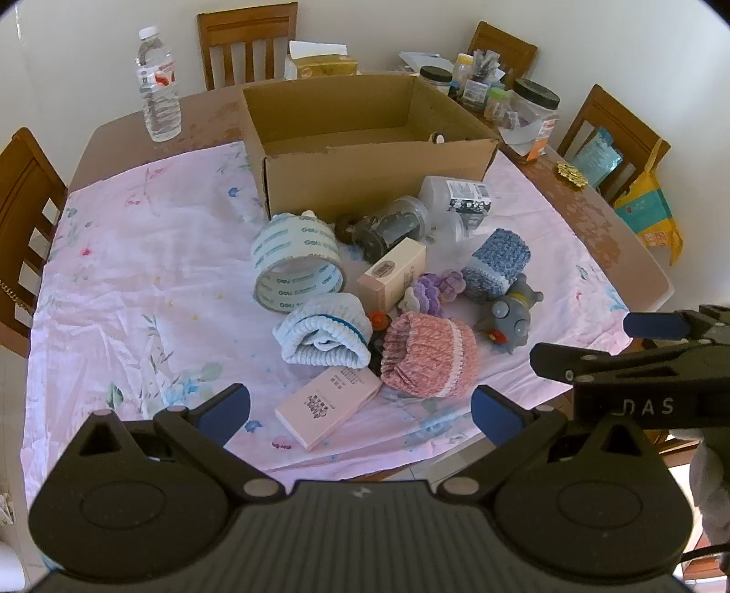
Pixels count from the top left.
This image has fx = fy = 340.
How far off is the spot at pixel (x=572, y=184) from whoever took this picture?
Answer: Estimated at 0.543 m.
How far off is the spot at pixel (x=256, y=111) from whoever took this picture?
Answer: Estimated at 0.422 m.
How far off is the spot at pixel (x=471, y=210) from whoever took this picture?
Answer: Estimated at 0.373 m.
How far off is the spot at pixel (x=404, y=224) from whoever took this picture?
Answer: Estimated at 0.347 m.
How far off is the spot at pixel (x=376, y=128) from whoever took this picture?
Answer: Estimated at 0.531 m.
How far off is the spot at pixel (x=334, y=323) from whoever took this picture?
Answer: Estimated at 0.243 m.
